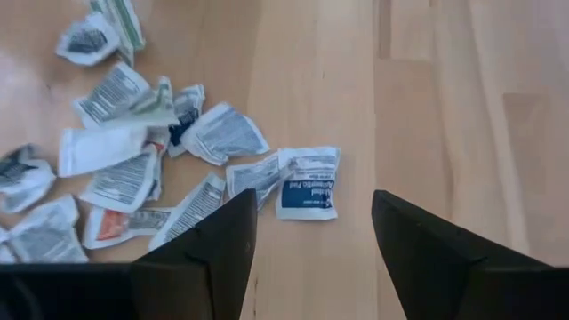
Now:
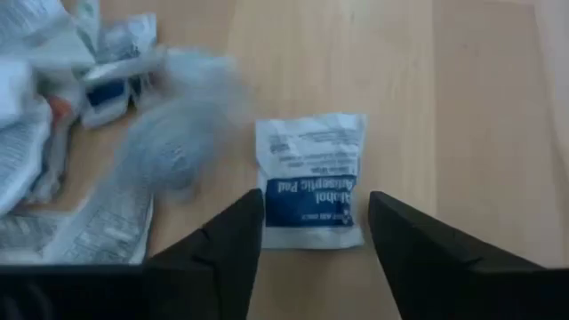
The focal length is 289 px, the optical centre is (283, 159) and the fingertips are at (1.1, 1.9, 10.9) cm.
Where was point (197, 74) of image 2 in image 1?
[233, 122]
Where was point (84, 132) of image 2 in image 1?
[170, 159]
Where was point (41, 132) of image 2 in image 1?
[152, 162]
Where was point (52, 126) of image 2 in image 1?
[157, 158]
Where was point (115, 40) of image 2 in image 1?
[181, 103]
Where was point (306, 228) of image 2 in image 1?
[305, 208]
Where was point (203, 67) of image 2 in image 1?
[235, 117]
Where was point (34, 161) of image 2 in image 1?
[150, 179]
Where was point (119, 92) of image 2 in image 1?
[188, 136]
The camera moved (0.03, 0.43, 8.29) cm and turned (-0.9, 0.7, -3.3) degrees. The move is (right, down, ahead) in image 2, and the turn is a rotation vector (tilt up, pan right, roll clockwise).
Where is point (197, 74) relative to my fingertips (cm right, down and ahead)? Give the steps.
In image 1: (233, 122)
Lens distortion: small
With the camera's turn undone = (233, 122) rotated by (0.9, -0.7, 3.3) degrees = (232, 114)
Shift in y = 114 - 74 = 40 px
Pixels from centre = 114 - 159 = -45 px
Depth = (focal length · move down - pixels from centre · move ahead) / shift = (289 · 0.43 - (-45) · 8.29) / 40 = (124.27 - (-373.05)) / 40 = 497.32 / 40 = 12.4 cm
Right of the camera = (x - centre x) · depth / focal length = (197 - 283) · 12.4 / 289 = -3.7 cm
Down from the camera = (y - centre y) · depth / focal length = (74 - 159) · 12.4 / 289 = -3.6 cm
From the fingertips = (right, down, depth) - fingertips = (-3.7, -3.6, 12.4) - (1.1, 1.9, 10.9) = (-4.8, -5.5, 1.5) cm
Between the fingers? no
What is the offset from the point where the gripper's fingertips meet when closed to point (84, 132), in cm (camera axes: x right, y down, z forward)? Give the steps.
In image 1: (170, 159)
Lens distortion: small
With the camera's turn undone = (170, 159) rotated by (0.9, -0.7, 3.3) degrees = (166, 148)
Shift in x = 166 - 84 = 82 px
Pixels from centre = 166 - 283 = -117 px
Depth = (focal length · move right - pixels from centre · move ahead) / shift = (289 · 0.03 - (-117) · 8.29) / 82 = (8.67 - (-969.93)) / 82 = 978.6 / 82 = 11.9 cm
Right of the camera = (x - centre x) · depth / focal length = (84 - 283) · 11.9 / 289 = -8.2 cm
Down from the camera = (y - centre y) · depth / focal length = (132 - 159) · 11.9 / 289 = -1.1 cm
From the fingertips = (right, down, depth) - fingertips = (-8.2, -1.1, 11.9) - (1.1, 1.9, 10.9) = (-9.3, -3.0, 1.0) cm
Between the fingers? no
